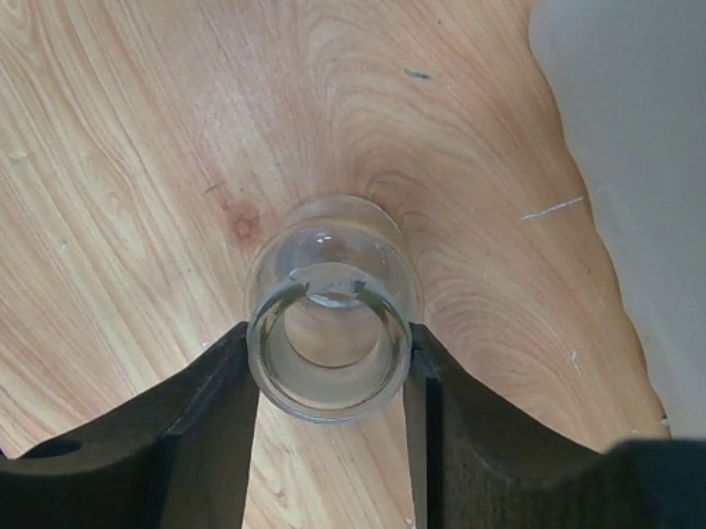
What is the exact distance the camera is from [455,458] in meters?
0.067

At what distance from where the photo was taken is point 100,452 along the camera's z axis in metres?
0.070

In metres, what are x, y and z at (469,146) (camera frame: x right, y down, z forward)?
(0.039, -0.039, 0.200)

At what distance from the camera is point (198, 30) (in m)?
0.189

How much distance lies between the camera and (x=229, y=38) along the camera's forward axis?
190 millimetres

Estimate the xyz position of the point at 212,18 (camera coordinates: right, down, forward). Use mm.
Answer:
(-44, -77, 189)

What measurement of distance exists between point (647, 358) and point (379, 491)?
107mm

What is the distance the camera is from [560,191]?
20.4 centimetres

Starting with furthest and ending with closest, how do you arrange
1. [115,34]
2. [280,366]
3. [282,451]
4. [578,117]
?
1. [282,451]
2. [115,34]
3. [578,117]
4. [280,366]

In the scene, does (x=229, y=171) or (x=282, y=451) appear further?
(x=282, y=451)

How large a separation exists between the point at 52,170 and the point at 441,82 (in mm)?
130

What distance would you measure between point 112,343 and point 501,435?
16.5cm

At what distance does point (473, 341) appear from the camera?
0.701 ft

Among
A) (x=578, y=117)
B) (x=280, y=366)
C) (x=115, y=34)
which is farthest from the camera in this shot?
(x=115, y=34)

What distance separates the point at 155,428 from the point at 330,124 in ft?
0.444

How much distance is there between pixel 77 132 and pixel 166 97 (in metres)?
0.031

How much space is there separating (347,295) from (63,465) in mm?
89

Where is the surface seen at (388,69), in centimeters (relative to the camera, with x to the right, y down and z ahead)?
(1.1, -6.3, 19.4)

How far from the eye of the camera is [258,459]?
0.219 m

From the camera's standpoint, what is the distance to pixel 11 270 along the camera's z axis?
202mm

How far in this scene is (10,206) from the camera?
0.198 metres

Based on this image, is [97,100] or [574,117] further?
[97,100]

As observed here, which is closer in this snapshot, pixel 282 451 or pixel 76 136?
pixel 76 136
